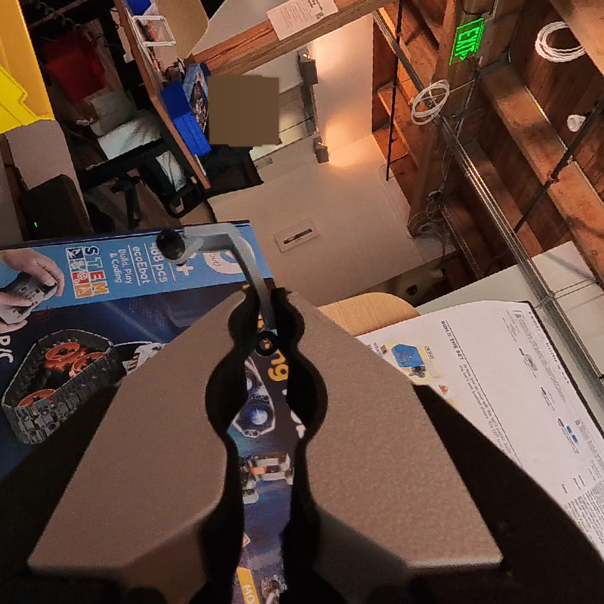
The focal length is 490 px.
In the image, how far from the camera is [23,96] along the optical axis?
389mm

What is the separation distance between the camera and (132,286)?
0.366 meters

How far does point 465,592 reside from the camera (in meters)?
0.060

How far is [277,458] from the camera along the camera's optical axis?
0.324m

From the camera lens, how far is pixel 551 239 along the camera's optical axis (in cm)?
507.7

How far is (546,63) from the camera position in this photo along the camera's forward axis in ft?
13.666

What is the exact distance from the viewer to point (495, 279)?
15.645 ft

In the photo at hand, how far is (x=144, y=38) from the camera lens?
256.9 cm

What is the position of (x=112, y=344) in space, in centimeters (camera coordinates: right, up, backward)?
(-13.6, -3.2, -33.4)
